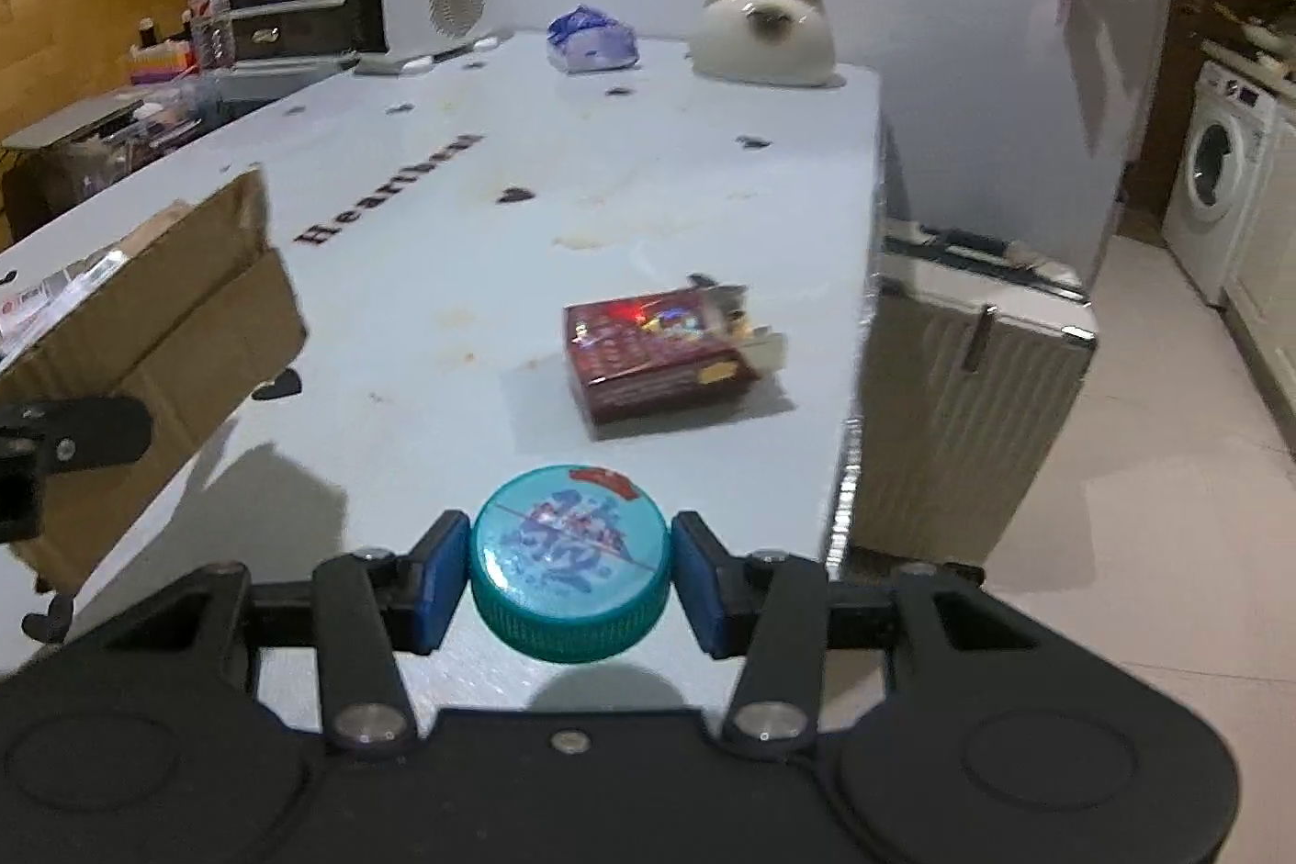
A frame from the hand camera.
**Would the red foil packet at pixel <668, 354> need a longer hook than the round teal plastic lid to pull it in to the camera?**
Yes.

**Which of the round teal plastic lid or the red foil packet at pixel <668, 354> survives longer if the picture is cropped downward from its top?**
The round teal plastic lid.

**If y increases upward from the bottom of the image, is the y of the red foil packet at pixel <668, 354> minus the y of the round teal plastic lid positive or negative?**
Positive.

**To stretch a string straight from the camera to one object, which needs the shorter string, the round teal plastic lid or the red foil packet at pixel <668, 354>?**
The round teal plastic lid.

